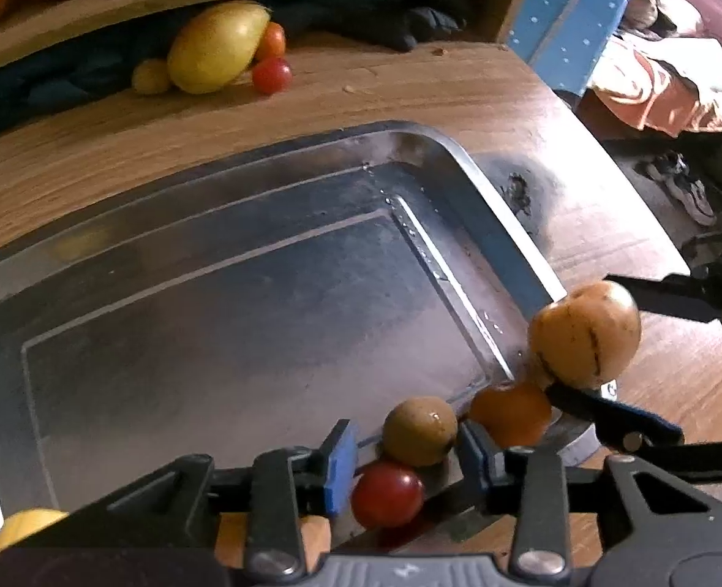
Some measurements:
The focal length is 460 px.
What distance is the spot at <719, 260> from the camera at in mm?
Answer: 136
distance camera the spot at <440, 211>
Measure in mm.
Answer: 234
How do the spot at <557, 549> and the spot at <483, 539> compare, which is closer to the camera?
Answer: spot at <557, 549>
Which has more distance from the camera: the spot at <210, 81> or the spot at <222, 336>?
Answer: spot at <210, 81>
